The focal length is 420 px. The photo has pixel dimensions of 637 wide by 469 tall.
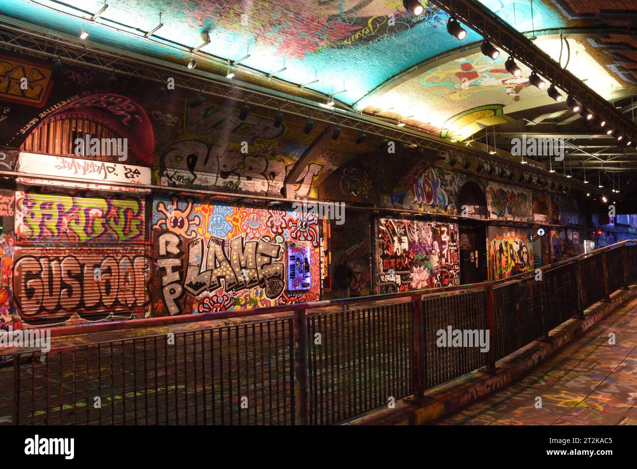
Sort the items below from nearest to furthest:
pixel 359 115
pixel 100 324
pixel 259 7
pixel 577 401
1. pixel 100 324
2. pixel 577 401
3. pixel 259 7
4. pixel 359 115

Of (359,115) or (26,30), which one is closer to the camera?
(26,30)

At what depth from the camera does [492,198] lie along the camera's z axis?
2220 centimetres

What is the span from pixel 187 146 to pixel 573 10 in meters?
9.57

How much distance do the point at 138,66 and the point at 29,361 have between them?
19.1 feet

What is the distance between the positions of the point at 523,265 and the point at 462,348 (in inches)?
868

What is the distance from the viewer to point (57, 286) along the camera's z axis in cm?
912

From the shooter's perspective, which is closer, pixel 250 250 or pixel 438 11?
pixel 438 11

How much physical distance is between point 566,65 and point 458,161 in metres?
8.44

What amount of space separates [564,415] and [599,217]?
36.8 meters

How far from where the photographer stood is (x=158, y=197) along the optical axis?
11.0 metres

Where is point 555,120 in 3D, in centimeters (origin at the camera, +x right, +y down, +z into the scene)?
(993, -476, 1780)

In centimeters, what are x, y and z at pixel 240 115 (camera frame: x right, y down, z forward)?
(-186, -284, 1009)

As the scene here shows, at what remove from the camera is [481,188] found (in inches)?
843

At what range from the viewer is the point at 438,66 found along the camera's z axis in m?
11.7

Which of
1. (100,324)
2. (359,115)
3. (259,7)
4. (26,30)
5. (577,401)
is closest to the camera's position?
(100,324)

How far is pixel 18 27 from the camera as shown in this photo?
23.2ft

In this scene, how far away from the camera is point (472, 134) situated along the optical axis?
17.5 m

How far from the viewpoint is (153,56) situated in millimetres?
9719

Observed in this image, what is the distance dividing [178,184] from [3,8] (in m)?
5.04

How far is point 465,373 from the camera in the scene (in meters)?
5.16

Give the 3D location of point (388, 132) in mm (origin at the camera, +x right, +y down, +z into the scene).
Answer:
(2253, -3274, 13602)

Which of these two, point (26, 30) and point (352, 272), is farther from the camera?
point (352, 272)
